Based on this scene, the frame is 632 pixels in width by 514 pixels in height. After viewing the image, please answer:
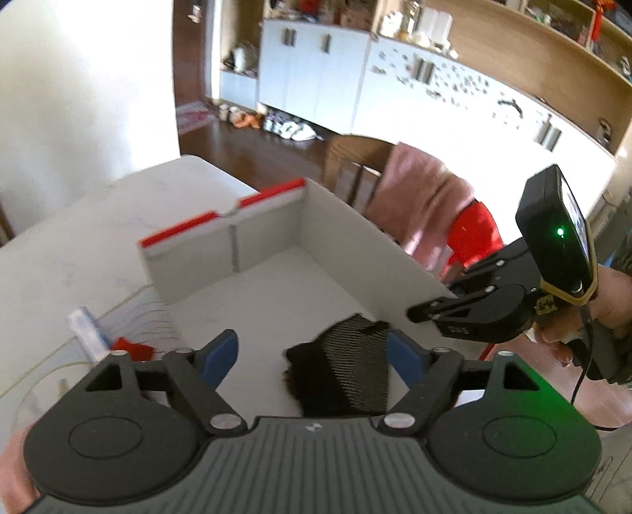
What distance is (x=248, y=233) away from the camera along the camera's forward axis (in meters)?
0.346

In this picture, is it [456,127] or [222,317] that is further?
[456,127]

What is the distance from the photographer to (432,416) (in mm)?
61

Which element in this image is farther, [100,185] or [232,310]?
[100,185]

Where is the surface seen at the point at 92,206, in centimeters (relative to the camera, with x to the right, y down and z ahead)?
(-40.4, -10.5, 42.6)

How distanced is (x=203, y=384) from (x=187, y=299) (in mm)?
292

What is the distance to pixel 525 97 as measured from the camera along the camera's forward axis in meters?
1.092

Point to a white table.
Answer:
[79,246]

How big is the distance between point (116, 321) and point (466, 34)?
2186 millimetres

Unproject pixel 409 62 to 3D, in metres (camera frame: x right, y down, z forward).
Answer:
(0.582, -1.213, 1.413)

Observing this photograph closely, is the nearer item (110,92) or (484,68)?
(110,92)

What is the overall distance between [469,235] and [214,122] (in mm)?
2601

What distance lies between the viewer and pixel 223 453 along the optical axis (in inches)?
1.89

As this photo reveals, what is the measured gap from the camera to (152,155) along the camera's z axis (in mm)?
1164

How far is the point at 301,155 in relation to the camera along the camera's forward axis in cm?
215.3

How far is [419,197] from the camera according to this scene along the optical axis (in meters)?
0.620

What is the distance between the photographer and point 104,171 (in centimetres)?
100.3

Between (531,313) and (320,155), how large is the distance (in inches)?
87.22
